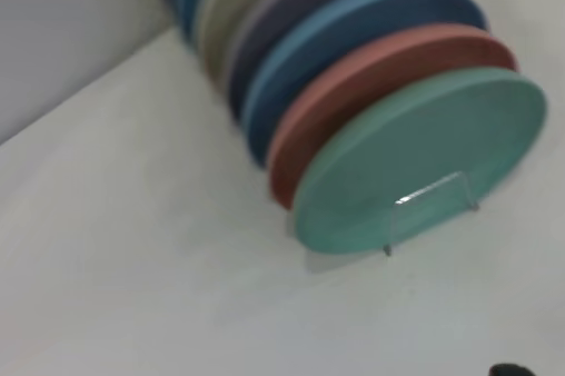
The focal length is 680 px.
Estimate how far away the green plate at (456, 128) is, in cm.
47.9
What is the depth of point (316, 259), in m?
0.594
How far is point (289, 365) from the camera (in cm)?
57.5
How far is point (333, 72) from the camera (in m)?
0.429
